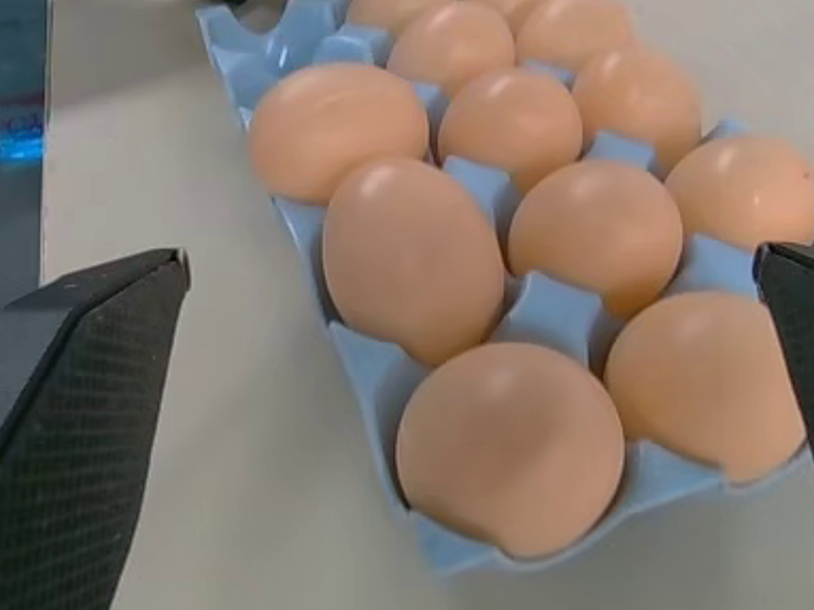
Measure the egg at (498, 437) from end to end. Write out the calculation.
Real size ≈ 4.2 cm
Edge pixels: (412, 395), (612, 494)
Size in pixels = √((612 - 412)² + (494 - 395)²) = 223 px
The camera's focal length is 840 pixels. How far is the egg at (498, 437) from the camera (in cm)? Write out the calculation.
Depth = focal length · real size / size in pixels = 840 · 4.2 / 223 = 15.8 cm
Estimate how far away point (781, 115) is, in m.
0.351
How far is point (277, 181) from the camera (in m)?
0.216
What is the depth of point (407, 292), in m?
0.182
